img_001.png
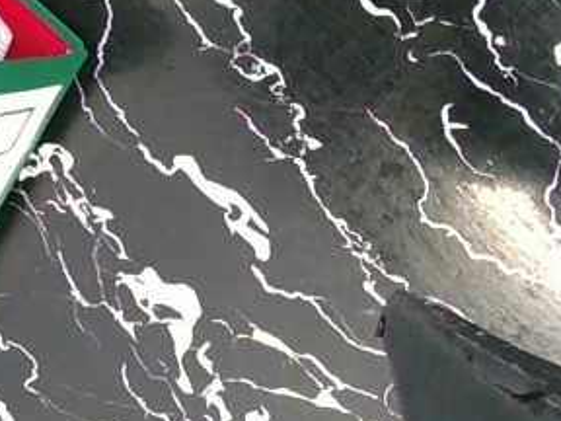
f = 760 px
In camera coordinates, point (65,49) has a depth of 28.5 cm.
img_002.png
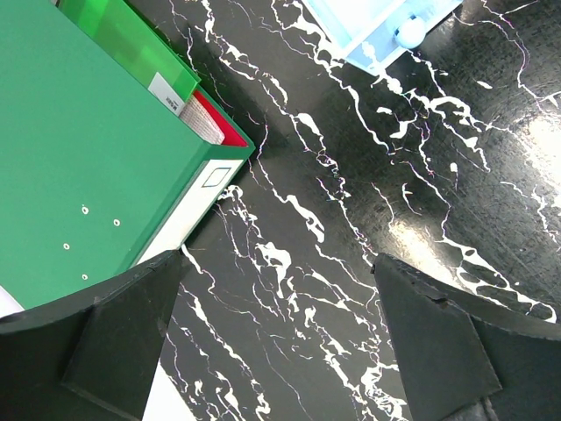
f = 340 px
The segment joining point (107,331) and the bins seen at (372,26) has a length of 19.5 cm.
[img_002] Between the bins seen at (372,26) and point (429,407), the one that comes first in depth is point (429,407).
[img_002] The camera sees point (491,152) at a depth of 24.1 cm.
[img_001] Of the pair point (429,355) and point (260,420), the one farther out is point (260,420).
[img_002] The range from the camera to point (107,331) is 8.6 cm.
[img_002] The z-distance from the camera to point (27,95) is 28.7 cm.
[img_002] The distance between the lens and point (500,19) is 22.6 cm.
